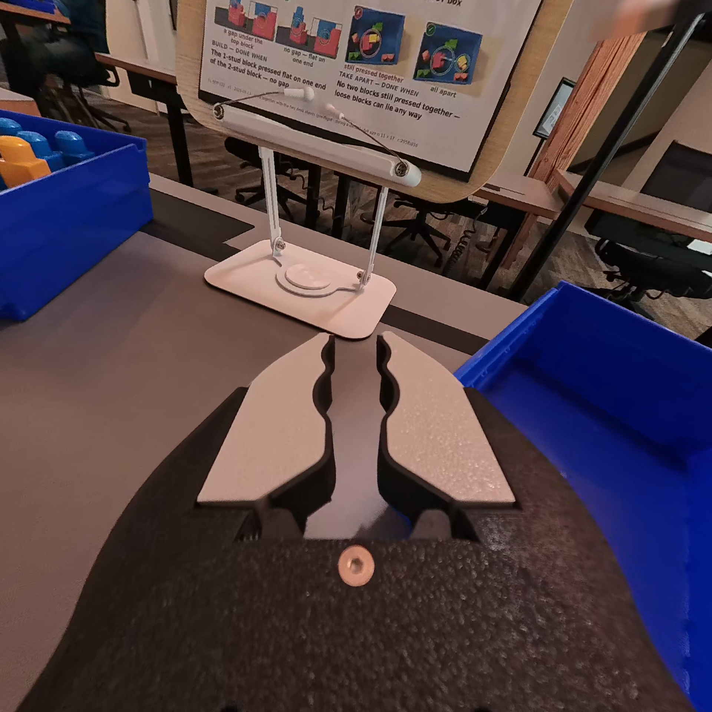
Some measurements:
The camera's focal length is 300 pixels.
Query: Is the empty blue bin located at (x=601, y=404) nearer the camera than the instruction board located at (x=346, y=69), or is it the reverse?
Result: the instruction board
Query: From this vantage point, how far off is the block bin located at (x=73, y=216), in centimeters?
Result: roughly 30.1 cm
Query: Looking at this photo, what's the depth of point (x=389, y=34), in centimeters?
Result: roughly 24.5 cm
Query: So how much further back is point (x=571, y=65) than point (x=707, y=217), then, in centimeters?
Result: roughly 316.7 cm
Query: Please determine how far apart the empty blue bin located at (x=601, y=404) and point (x=707, y=217) are. Report lengths in centimeters.
Result: roughly 198.0 cm
Query: Who's closer to the camera, point (x=427, y=17) or the white stand located at (x=304, y=284)?
Result: point (x=427, y=17)
Query: Which object has the greater depth, point (x=355, y=141) or point (x=312, y=686)?
Result: point (x=355, y=141)
